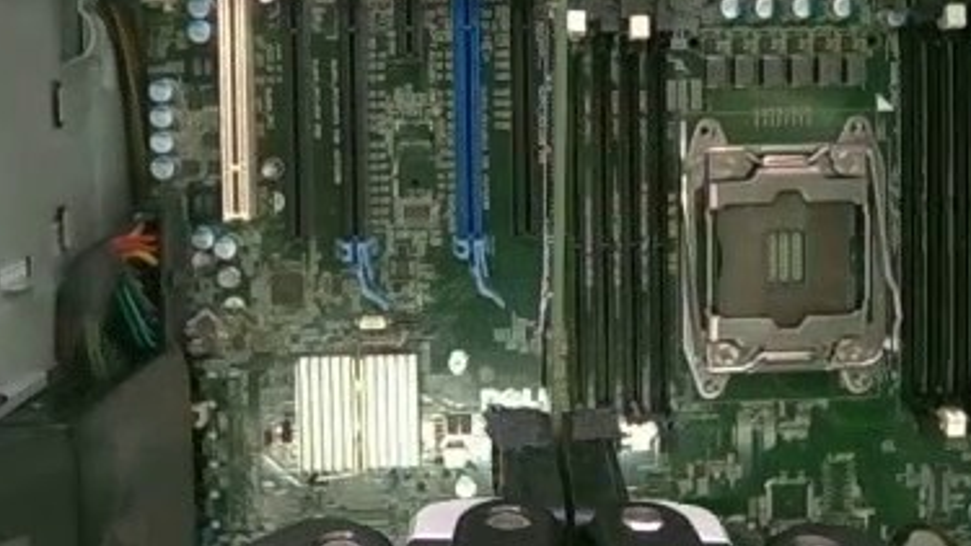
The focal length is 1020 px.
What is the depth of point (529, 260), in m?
0.374
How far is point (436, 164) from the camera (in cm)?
37.2
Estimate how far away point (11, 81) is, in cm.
27.9
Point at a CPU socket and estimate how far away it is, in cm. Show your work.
Position in the image: (785, 265)
Edge pixels: (785, 145), (792, 368)
Apparent size = sqrt((792 - 785)**2 + (368 - 145)**2) = 223 px
Physical size ~ 8.2 cm
Depth = focal length * physical size / apparent size = 1020 * 8.2 / 223 = 37.5 cm
